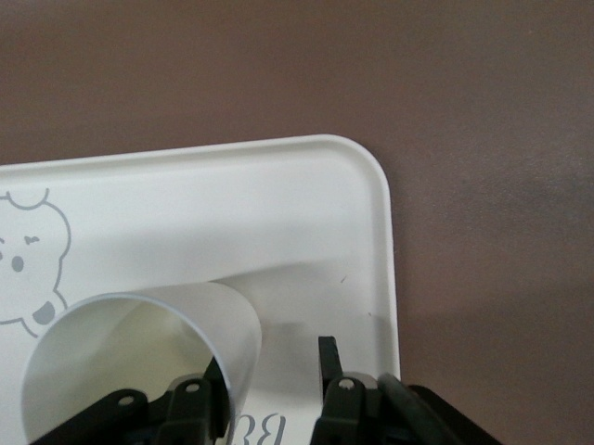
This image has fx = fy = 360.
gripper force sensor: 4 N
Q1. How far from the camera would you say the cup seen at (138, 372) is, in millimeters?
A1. 170 millimetres or so.

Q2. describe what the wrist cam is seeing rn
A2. A white cup lies on its side on a white tray with grey cartoon line art, with black gripper fingers at the bottom of the frame.

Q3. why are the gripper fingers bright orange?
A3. They aren't orange, the gripper fingers are black.

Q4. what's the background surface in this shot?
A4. A plain brown surface

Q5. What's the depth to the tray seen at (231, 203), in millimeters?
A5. I'd estimate 198 millimetres.

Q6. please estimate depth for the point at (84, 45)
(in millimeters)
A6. Looks like 211 millimetres.

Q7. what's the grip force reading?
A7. 4 N

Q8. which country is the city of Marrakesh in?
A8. Marrakesh is in Morocco.

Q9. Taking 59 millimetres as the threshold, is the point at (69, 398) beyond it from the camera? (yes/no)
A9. yes

